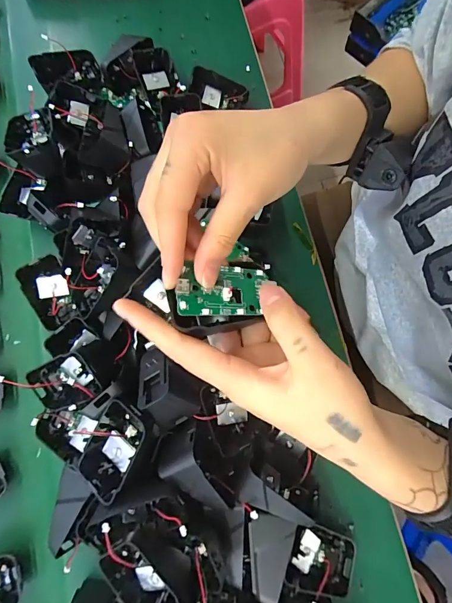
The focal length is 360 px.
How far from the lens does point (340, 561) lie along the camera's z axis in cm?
33.8

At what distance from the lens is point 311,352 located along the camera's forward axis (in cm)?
18.7

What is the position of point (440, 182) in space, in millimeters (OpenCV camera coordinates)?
(141, -79, 221)

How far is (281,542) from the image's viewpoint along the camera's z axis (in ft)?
1.001

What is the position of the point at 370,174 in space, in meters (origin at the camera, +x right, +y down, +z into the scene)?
(0.108, -0.096, 0.254)

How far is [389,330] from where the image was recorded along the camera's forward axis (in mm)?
357

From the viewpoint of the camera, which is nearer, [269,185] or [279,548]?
[269,185]

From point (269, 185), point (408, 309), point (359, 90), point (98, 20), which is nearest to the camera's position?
point (269, 185)

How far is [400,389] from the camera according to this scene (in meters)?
0.415

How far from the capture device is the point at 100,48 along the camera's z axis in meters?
0.434

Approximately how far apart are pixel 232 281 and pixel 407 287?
196mm

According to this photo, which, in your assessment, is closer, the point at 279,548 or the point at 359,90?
the point at 359,90

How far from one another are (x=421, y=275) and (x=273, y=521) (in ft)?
0.744

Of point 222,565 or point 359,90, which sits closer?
point 359,90

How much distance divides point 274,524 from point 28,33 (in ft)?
2.045

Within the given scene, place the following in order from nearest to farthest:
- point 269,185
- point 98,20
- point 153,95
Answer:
point 269,185
point 153,95
point 98,20

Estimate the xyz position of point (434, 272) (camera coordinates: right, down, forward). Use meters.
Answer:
(0.152, -0.023, 0.253)

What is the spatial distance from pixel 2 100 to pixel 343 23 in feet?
4.476

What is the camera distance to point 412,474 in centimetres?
21.6

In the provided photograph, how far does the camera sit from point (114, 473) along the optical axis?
0.303 m

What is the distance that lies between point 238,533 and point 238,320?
0.648 ft

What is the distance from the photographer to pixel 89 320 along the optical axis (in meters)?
0.329

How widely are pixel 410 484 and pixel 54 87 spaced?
470 millimetres
